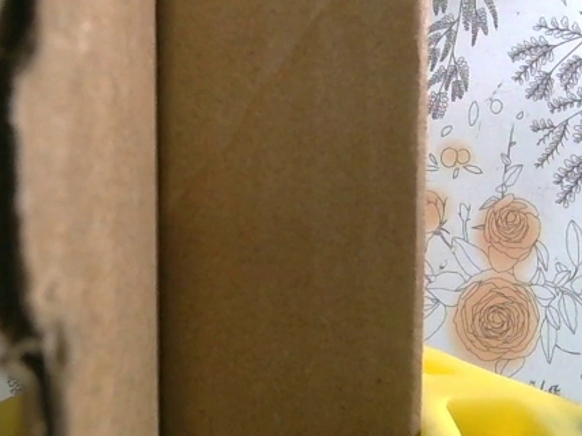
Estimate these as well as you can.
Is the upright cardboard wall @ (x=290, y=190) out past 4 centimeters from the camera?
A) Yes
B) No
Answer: A)
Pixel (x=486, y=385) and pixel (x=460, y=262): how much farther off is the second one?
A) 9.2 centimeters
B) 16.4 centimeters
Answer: B)
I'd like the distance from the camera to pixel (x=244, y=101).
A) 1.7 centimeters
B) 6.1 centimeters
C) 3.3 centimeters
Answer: B)
